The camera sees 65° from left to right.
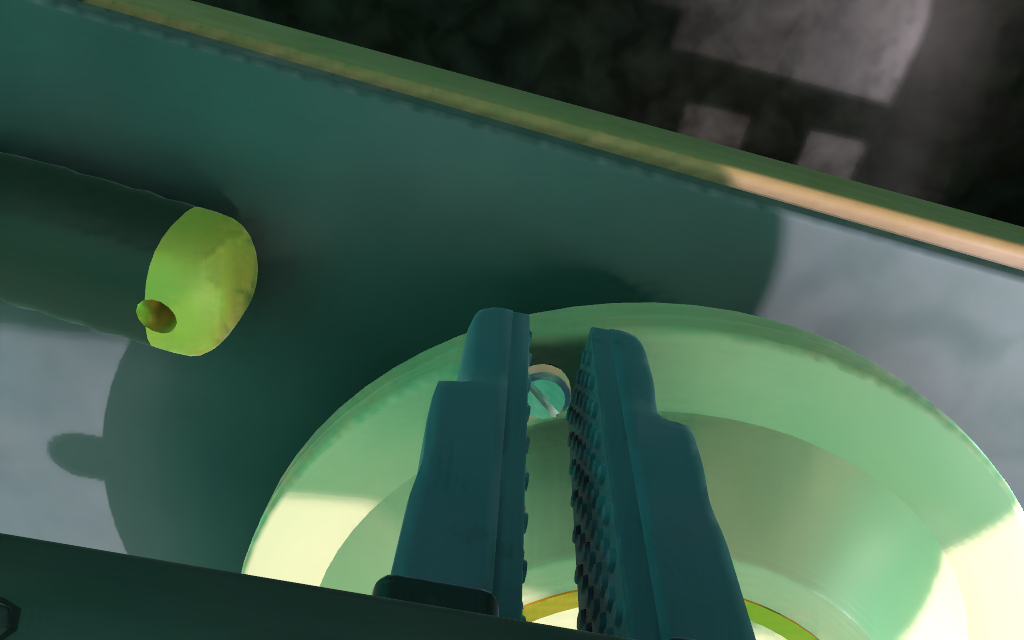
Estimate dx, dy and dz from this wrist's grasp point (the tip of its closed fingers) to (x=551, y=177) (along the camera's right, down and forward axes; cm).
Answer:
(0.2, -4.2, 3.7)

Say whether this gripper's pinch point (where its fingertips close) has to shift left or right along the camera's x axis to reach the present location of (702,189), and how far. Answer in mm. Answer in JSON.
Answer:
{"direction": "right", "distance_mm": 38}

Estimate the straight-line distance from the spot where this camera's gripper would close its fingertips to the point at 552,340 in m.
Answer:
0.005

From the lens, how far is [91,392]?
221 mm

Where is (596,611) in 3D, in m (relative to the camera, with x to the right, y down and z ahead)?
(0.010, 0.036, 0.098)

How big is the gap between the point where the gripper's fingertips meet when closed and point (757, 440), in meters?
0.046

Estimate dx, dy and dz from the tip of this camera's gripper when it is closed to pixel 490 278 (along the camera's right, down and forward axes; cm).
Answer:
(-1.3, -1.9, 4.9)

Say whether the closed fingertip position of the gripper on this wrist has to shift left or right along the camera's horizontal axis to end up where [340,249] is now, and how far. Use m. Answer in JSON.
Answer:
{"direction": "left", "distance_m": 0.050}

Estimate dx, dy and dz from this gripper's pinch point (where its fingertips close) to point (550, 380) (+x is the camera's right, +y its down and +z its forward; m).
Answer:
(0.000, 0.003, -0.001)

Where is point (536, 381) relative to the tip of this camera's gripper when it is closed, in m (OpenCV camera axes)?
(-0.002, 0.003, -0.001)

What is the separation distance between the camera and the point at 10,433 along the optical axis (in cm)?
22.8

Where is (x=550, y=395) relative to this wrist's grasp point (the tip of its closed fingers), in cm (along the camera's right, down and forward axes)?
(0.0, 0.6, 0.0)

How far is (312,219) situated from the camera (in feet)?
0.643

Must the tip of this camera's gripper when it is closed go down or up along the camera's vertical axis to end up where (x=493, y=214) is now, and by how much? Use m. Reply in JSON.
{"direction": "up", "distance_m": 0.034}

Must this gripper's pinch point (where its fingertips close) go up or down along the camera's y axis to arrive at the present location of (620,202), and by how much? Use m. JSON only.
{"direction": "up", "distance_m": 0.037}

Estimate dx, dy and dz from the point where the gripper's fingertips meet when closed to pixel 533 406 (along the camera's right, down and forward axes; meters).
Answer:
(-0.003, 0.008, 0.001)

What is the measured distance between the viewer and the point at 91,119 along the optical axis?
18.7cm
